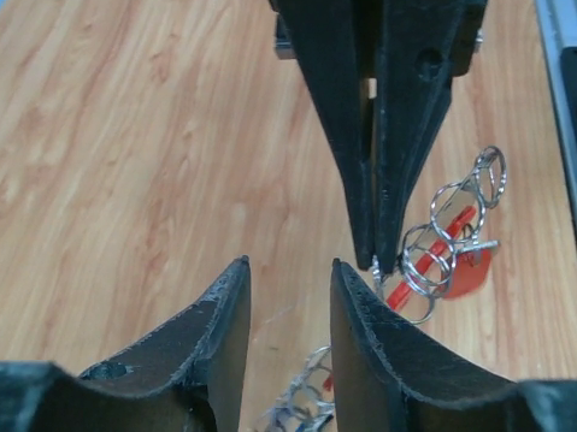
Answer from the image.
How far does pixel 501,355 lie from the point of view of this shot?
39.3 centimetres.
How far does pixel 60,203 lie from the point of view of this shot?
52.6 centimetres.
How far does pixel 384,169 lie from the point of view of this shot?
16.5 centimetres.
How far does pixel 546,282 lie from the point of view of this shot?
41.8 centimetres.
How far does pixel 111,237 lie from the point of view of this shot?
49.6 centimetres.
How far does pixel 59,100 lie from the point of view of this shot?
60.6 centimetres.
